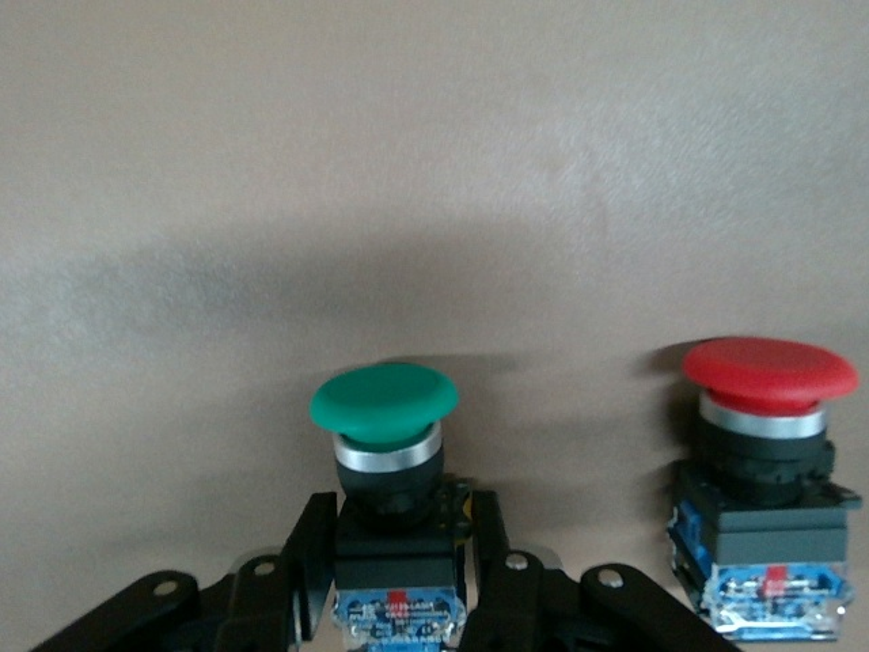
A hand reaching in from which edge of the photo is less likely to knock the red-capped button at 765,376, right or left?
Answer: left
Is the green-capped button at 382,406's pixel column index in the image lower than the red-capped button at 765,376's?
Answer: yes
